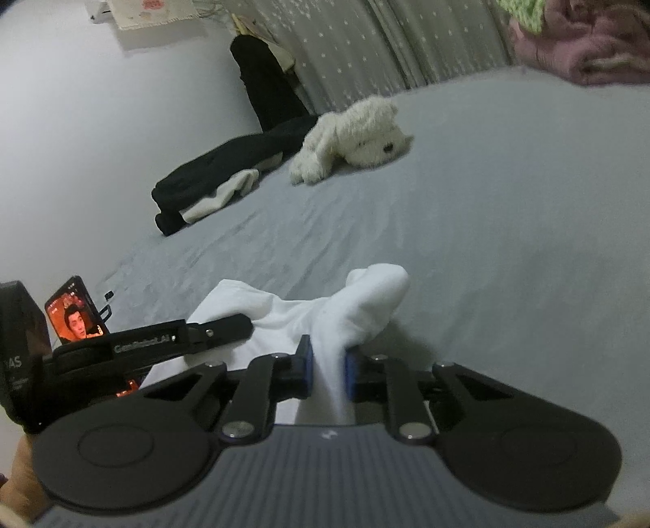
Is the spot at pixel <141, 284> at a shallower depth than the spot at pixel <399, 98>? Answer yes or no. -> Yes
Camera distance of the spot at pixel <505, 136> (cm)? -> Maybe 39.0 centimeters.
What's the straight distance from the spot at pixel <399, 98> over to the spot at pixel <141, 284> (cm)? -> I get 119.0 centimeters.
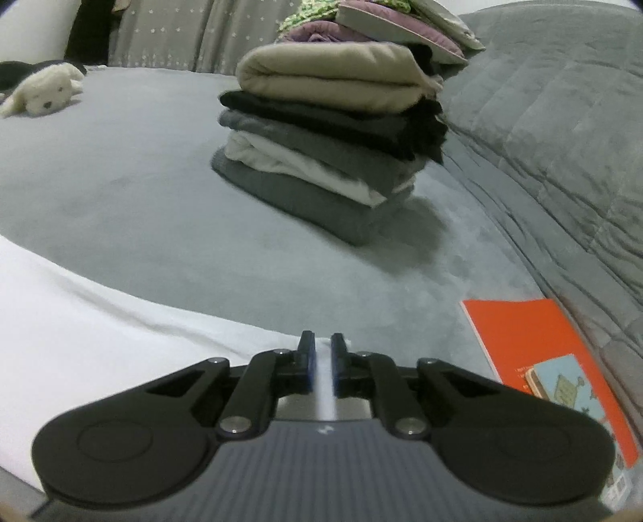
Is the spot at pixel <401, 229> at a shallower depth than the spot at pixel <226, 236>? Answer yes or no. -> No
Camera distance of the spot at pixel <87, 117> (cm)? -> Maybe 39.9 centimeters.
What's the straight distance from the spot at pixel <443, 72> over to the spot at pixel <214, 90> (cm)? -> I get 72.8 centimeters.
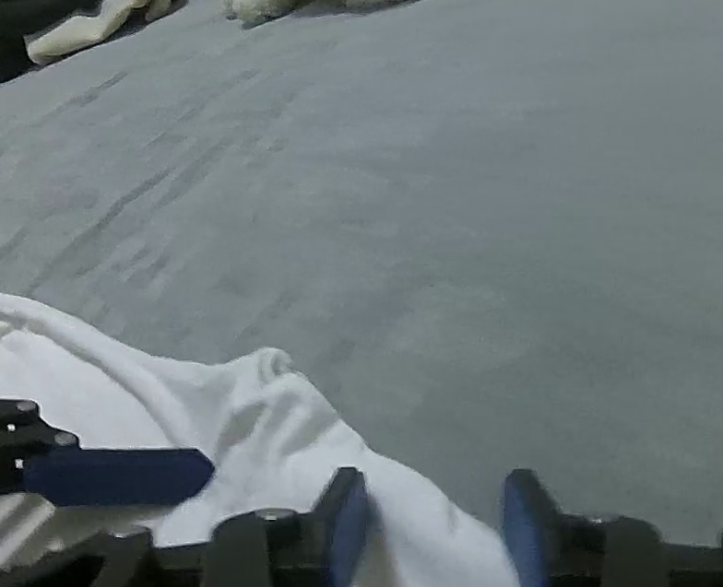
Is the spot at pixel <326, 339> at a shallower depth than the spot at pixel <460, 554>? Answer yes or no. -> No
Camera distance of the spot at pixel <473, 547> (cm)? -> Maybe 14.0 centimeters.
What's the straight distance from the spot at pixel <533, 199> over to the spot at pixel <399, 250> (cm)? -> I get 5.7 centimeters.
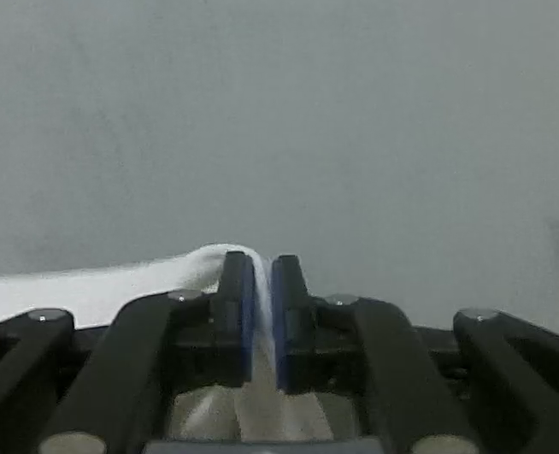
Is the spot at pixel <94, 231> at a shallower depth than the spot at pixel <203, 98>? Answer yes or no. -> Yes
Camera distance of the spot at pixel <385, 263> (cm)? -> Maybe 18.4 centimeters.
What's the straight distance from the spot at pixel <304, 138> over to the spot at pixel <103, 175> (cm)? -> I get 6.7 centimeters.
